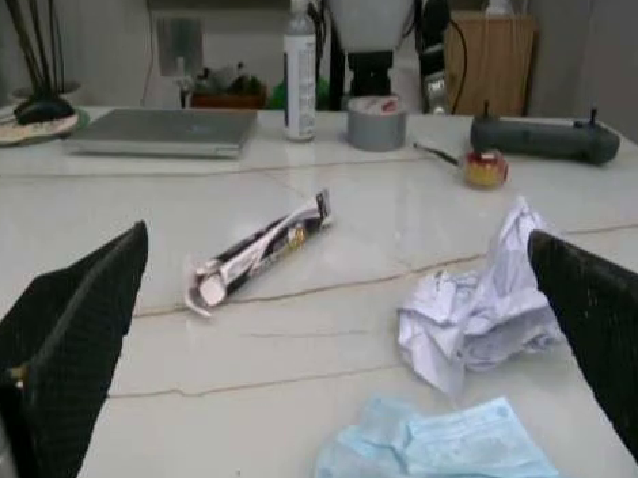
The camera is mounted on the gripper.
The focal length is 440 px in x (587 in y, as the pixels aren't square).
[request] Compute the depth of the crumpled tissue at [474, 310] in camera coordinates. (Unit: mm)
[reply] 376 millimetres
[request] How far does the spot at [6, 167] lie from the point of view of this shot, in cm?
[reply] 67 centimetres
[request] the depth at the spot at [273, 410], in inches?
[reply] 13 inches
